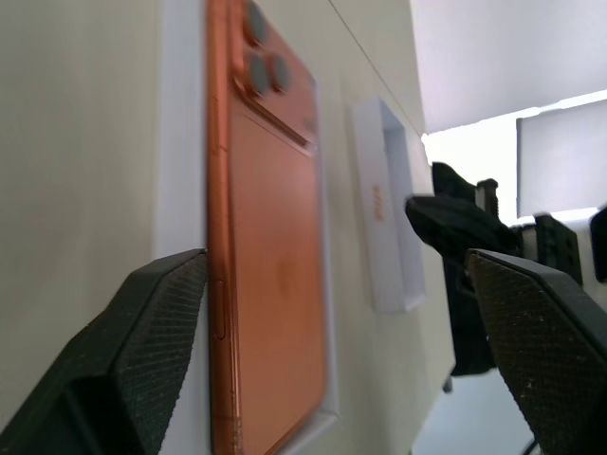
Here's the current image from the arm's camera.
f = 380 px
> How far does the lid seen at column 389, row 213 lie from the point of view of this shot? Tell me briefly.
Roughly 316 mm from the viewpoint.
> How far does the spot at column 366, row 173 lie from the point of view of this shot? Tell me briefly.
Roughly 328 mm from the viewpoint.
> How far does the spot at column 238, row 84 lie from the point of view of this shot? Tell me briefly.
Roughly 131 mm from the viewpoint.
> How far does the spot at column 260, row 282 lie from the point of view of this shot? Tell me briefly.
Roughly 125 mm from the viewpoint.
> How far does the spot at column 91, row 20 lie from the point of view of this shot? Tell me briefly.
Roughly 111 mm from the viewpoint.
